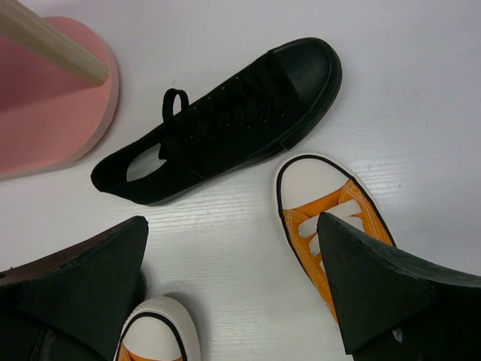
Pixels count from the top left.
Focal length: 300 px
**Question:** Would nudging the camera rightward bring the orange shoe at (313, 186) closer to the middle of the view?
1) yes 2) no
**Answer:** 1

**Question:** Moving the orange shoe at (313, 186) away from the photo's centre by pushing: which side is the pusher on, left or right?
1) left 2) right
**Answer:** 1

